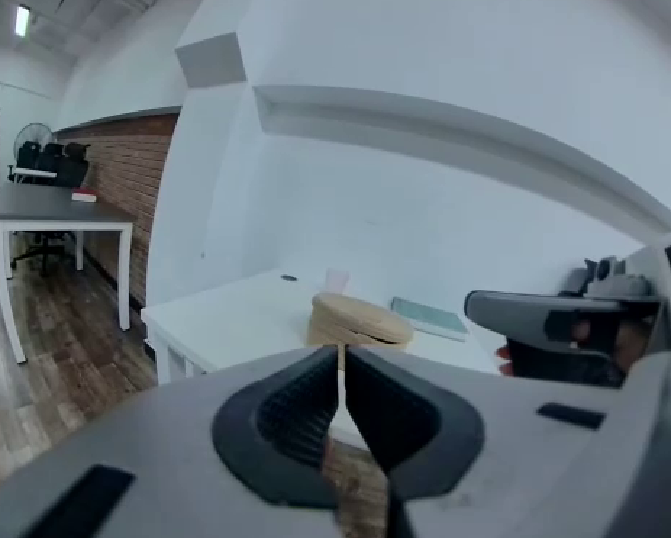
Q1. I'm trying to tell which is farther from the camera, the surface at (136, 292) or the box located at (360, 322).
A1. The surface at (136, 292), I'd say.

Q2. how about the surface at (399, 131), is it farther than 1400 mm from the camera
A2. nope

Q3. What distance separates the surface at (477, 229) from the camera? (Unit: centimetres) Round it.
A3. Around 72 cm.

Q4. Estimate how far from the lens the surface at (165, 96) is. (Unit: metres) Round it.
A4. I'd estimate 0.87 m.

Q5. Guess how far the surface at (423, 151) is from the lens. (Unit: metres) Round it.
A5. 0.71 m, roughly.

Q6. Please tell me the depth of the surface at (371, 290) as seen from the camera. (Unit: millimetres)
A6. Close to 859 mm.

